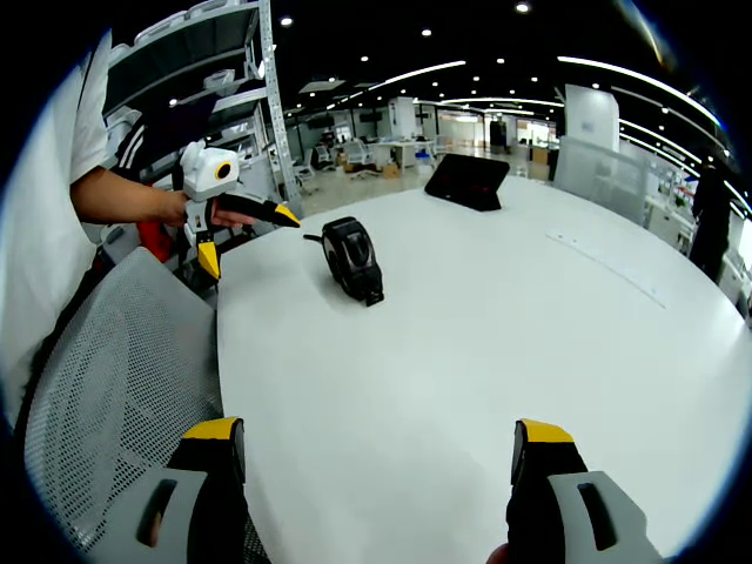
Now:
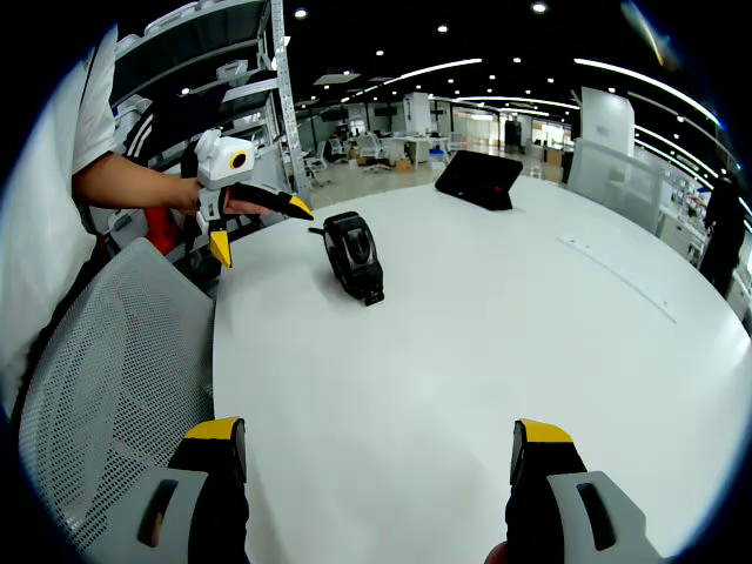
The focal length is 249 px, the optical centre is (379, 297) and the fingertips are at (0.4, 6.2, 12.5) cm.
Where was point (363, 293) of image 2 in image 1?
[364, 294]
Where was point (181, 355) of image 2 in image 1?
[184, 363]
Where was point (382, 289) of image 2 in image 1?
[382, 290]
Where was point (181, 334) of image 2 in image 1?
[183, 342]
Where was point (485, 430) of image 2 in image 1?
[485, 432]
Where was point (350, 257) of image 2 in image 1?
[350, 260]
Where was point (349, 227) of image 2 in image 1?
[348, 231]
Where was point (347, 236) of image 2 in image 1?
[347, 240]
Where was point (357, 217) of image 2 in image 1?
[355, 222]
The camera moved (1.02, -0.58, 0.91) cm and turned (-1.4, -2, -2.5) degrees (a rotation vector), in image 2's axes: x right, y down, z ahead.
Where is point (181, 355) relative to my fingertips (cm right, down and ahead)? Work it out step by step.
In image 1: (184, 363)
Lens distortion: too large to triangulate
Estimated depth ≈ 21.2 cm
Right of the camera ≈ -22.6 cm
Down from the camera ≈ 6.5 cm
From the fingertips = (right, down, depth) - fingertips = (-22.6, 6.5, 21.2) - (0.4, 6.2, 12.5) = (-23.0, 0.3, 8.7) cm
Between the fingers? no
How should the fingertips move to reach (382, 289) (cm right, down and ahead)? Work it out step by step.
In image 1: (382, 290)
Lens distortion: small
Without the rotation = (382, 290) rotated by (1.4, 2, 2.5) degrees = (391, 284)
Parallax in x = 391 - 382 = 9 px, too small to triangulate
Estimated depth ≈ 28.1 cm
Right of the camera = (x - centre x) × depth / focal length = (382 - 379) × 28.1 / 249 = 0.3 cm
Down from the camera = (y - centre y) × depth / focal length = (289 - 297) × 28.1 / 249 = -0.9 cm
From the fingertips = (right, down, depth) - fingertips = (0.3, -0.9, 28.1) - (0.4, 6.2, 12.5) = (-0.1, -7.1, 15.6) cm
Between the fingers? no
